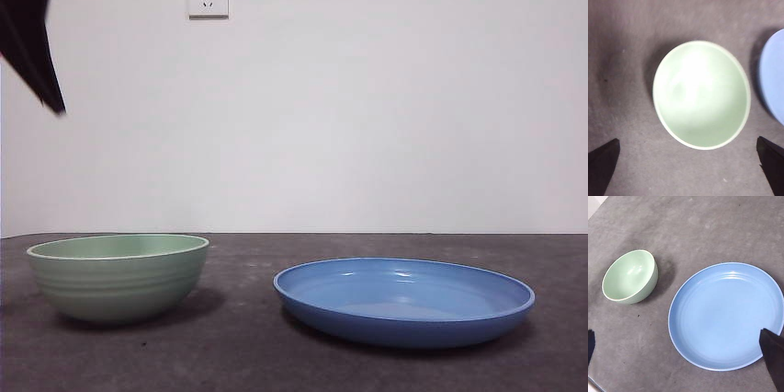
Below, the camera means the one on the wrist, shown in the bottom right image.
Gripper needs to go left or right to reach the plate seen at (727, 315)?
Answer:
right
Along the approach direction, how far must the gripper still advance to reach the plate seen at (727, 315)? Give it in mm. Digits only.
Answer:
242
